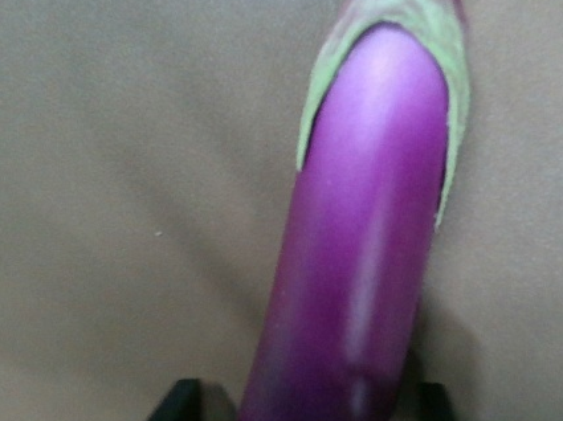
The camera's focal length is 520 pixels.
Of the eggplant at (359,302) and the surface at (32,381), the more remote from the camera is the surface at (32,381).
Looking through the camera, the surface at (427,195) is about 106mm away.
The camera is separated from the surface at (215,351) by 156mm.
